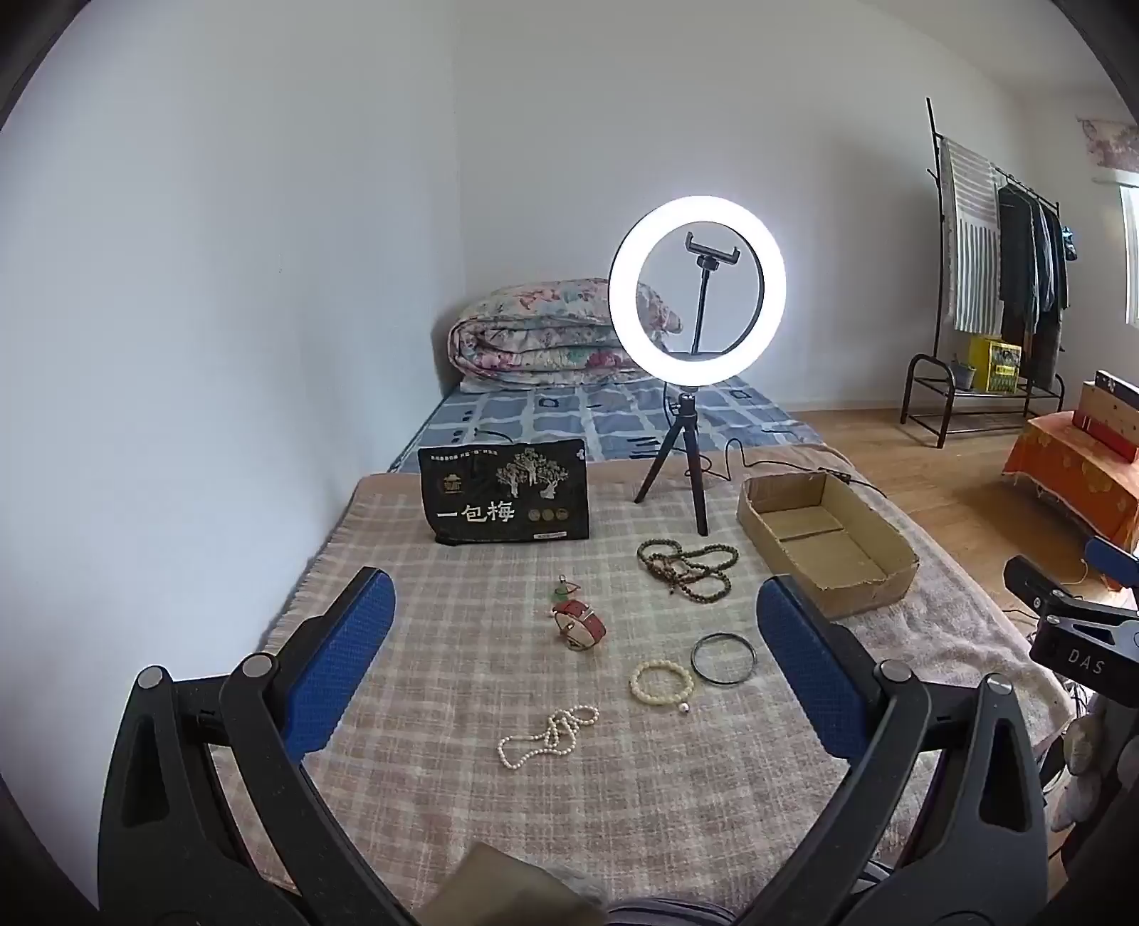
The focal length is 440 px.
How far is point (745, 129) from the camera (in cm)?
144.1
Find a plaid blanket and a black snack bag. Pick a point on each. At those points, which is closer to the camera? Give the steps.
Plaid blanket: pixel (456, 798), depth ≈ 27.6 cm
Black snack bag: pixel (507, 493), depth ≈ 61.3 cm
Depths: 27.6 < 61.3
Closer to the camera: plaid blanket
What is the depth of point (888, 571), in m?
0.458
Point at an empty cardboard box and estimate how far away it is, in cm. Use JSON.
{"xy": [826, 542], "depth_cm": 54.9}
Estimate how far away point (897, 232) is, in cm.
158.3
